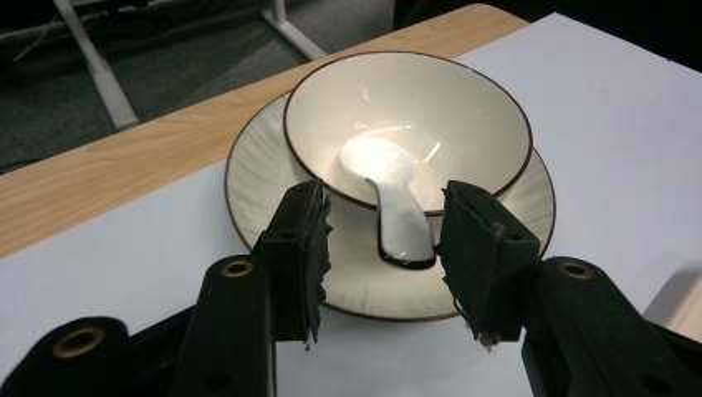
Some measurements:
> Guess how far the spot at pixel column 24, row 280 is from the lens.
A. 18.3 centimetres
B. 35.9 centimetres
A. 18.3 centimetres
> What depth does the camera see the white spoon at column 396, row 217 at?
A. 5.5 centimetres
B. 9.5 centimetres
B. 9.5 centimetres
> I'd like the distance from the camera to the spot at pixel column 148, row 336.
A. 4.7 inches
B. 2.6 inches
B. 2.6 inches
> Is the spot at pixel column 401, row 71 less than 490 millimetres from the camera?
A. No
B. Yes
B. Yes
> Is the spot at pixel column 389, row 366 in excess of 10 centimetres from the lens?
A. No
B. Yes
B. Yes
